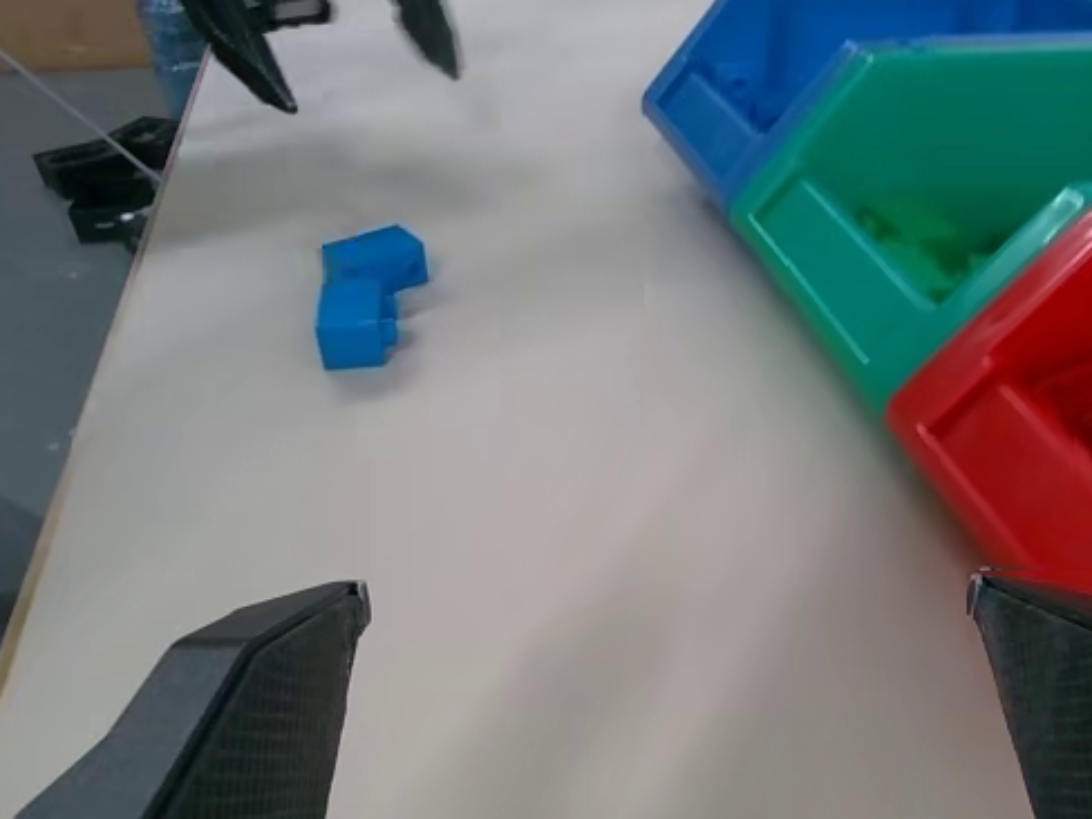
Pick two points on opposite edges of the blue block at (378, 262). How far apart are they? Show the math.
Actual span ≈ 3.4 cm
Opposite edges: (324, 273), (423, 253)
Apparent span = √((423 − 324)² + (273 − 253)²) = 101 px
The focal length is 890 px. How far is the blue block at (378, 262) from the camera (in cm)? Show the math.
Distance = focal length × actual span / apparent span = 890 × 3.4 / 101 = 30.0 cm
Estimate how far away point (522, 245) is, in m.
0.333
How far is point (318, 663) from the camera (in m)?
0.085
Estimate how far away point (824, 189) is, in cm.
28.6
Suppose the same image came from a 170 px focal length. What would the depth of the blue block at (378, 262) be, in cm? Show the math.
Distance = focal length × actual span / apparent span = 170 × 3.4 / 101 = 5.7 cm
